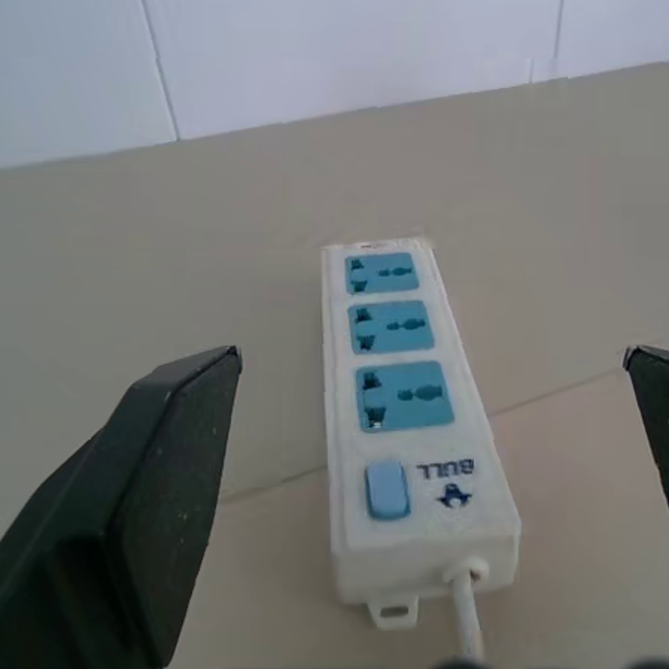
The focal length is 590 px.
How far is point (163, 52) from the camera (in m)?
0.448
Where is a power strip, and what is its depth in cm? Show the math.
Pixel: (407, 426)
Opposite edges: (326, 436), (488, 430)
Apparent size = √((488 - 326)² + (436 - 430)²) = 162 px
Actual size ≈ 5.3 cm
Distance = focal length · actual size / apparent size = 590 · 5.3 / 162 = 19.3 cm
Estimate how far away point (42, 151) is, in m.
0.461
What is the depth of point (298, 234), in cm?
37.7
